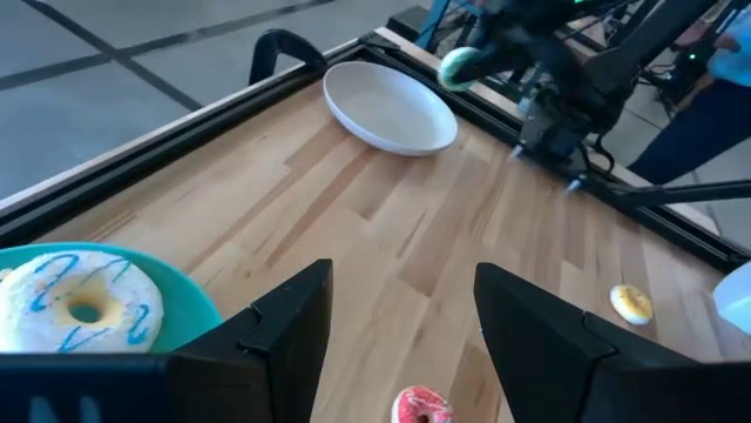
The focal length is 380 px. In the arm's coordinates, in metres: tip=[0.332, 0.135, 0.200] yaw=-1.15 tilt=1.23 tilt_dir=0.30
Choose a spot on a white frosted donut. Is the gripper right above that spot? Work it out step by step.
White frosted donut: at (79, 297)
Spot straight below the gripper: below the image
Gap right in the image ≈ -0.140 m
Gap up in the image ≈ 0.060 m
Image right, in the arm's axes = (cos(yaw), sin(yaw)) = (cos(-1.15), sin(-1.15)) = (0.408, -0.913)
Image up, in the arm's axes = (-sin(yaw), cos(yaw)) = (0.913, 0.408)
Move = gap right * image right + gap up * image up = -0.140 * (0.408, -0.913) + 0.060 * (0.913, 0.408) = (-0.002, 0.152) m
Goal = tip + move = (0.332, 0.135) + (-0.002, 0.152) = (0.330, 0.287) m
Length of the move = sqrt((-0.002)^2 + 0.152^2) = 0.152 m
Lined up (within 0.02 m)? 0.152 >= 0.02, so no
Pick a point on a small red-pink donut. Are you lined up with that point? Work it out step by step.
Small red-pink donut: at (420, 405)
Spot straight below the gripper: below the image
Gap right in the image ≈ 0.083 m
Gap up in the image ≈ 0.046 m
Image right, in the arm's axes = (cos(yaw), sin(yaw)) = (cos(-1.15), sin(-1.15)) = (0.408, -0.913)
Image up, in the arm's axes = (-sin(yaw), cos(yaw)) = (0.913, 0.408)
Move = gap right * image right + gap up * image up = 0.083 * (0.408, -0.913) + 0.046 * (0.913, 0.408) = (0.076, -0.057) m
Goal = tip + move = (0.332, 0.135) + (0.076, -0.057) = (0.408, 0.078) m
Length of the move = sqrt(0.076^2 + (-0.057)^2) = 0.095 m
Lined up (within 0.02 m)? 0.095 >= 0.02, so no
